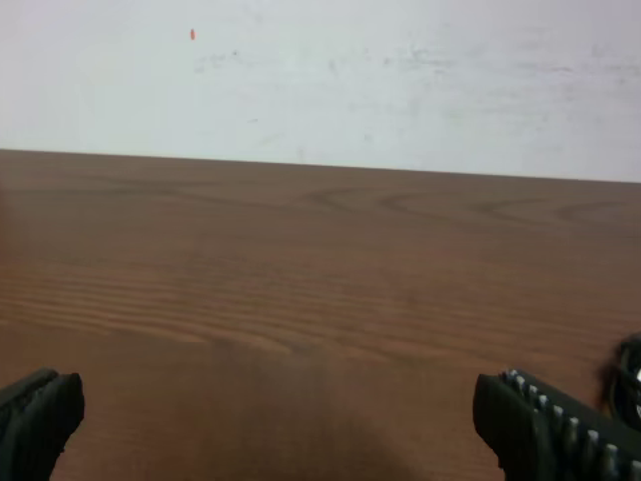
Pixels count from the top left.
Question: Distance between the point at (x=633, y=27) and the point at (x=255, y=123) please
(in inches)
Answer: 17.9 inches

Question: Can you tell how far the point at (x=433, y=234) is from the camera? (in inches)
Answer: 18.7 inches

Question: If I'm looking through this camera, how far away is the point at (x=496, y=400)? (in inches)
Answer: 3.9 inches

Question: Order the point at (x=58, y=385) and the point at (x=633, y=27) by distance to the camera: which is closest?
Answer: the point at (x=58, y=385)

Question: Which one's further back, the point at (x=298, y=376) or the point at (x=541, y=107)?
Answer: the point at (x=541, y=107)

Question: What depth would a depth sensor at the camera report for the point at (x=255, y=123)? (in inches)
Answer: 23.1 inches

Question: distance the point at (x=433, y=234) and the point at (x=541, y=107)
(in inches)
Answer: 9.5 inches

